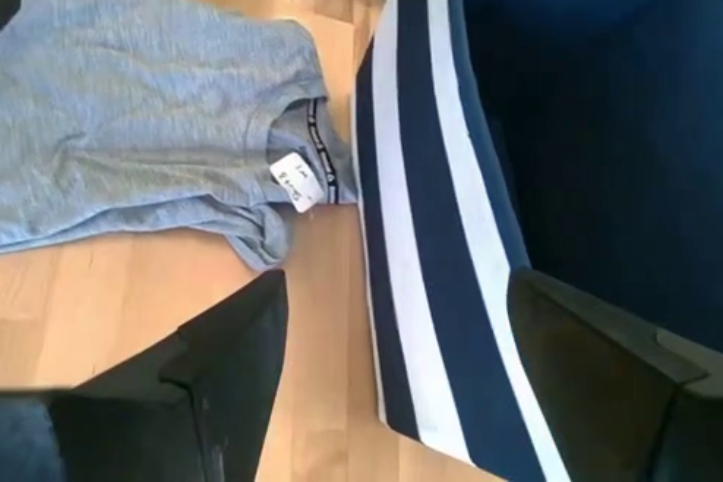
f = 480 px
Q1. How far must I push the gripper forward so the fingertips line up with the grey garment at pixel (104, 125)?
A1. Still 296 mm.

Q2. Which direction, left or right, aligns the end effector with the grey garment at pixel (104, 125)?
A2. Left for the grey garment at pixel (104, 125).

